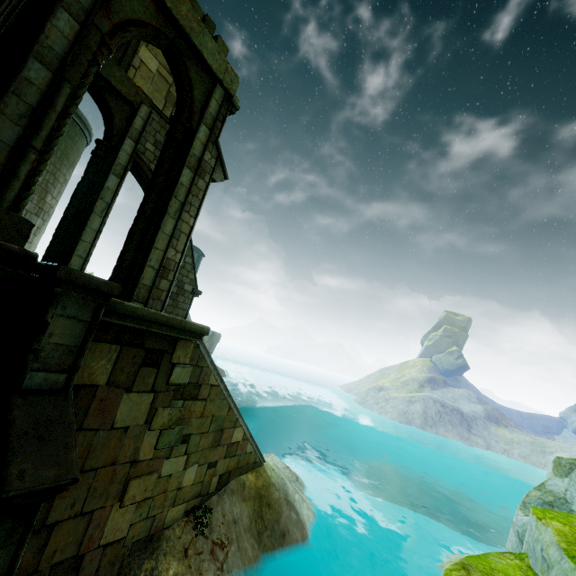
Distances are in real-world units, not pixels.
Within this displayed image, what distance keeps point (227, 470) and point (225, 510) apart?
34.2 inches

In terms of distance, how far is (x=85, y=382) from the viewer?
4410mm

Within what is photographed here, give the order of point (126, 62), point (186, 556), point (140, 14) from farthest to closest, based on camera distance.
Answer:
point (126, 62) → point (140, 14) → point (186, 556)

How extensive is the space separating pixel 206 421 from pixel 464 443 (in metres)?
41.7

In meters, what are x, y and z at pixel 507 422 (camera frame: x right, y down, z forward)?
(33.05, 20.29, 43.44)

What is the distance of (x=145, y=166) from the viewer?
36.6ft

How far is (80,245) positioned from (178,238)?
3.99 metres

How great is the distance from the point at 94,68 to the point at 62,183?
9.94 meters

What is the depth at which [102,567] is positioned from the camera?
4.98m

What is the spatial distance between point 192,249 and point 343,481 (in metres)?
13.9

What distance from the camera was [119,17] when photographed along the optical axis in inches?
244

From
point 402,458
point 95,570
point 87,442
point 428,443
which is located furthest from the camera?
point 428,443

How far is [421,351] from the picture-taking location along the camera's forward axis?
230 ft

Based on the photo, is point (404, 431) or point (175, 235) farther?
point (404, 431)

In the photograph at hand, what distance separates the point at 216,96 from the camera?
8609mm

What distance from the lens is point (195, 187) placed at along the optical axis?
841 centimetres

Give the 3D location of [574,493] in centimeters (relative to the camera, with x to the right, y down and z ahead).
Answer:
(674, 483, 677)

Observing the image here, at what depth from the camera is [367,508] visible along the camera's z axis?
12164 mm

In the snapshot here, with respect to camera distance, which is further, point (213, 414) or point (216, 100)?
point (216, 100)

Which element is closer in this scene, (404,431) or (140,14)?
(140,14)

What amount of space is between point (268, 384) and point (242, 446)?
73007 millimetres

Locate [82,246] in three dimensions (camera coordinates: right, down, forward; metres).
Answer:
(-6.81, -1.39, 9.54)

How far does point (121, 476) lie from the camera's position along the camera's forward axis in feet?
16.7
